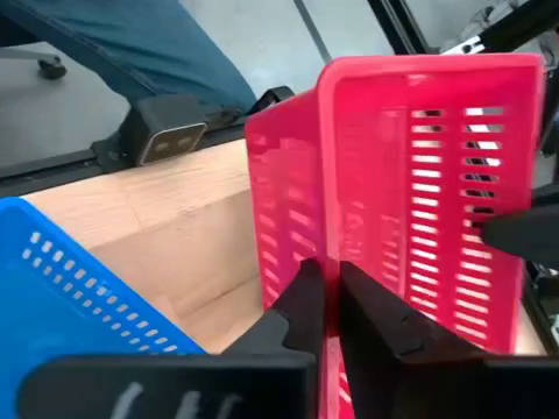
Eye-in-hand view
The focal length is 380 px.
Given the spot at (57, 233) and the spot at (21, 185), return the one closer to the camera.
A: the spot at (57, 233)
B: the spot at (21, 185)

A

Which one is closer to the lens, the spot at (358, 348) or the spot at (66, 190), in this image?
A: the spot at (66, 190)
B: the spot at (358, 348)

B

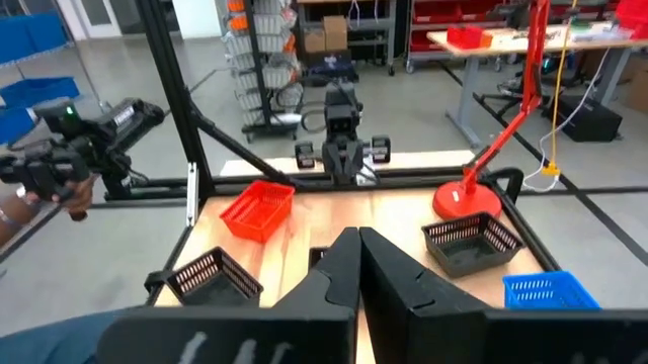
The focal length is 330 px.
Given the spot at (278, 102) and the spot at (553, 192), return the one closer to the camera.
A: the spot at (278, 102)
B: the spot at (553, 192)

B

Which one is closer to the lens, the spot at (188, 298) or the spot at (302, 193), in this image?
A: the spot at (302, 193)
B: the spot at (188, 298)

B

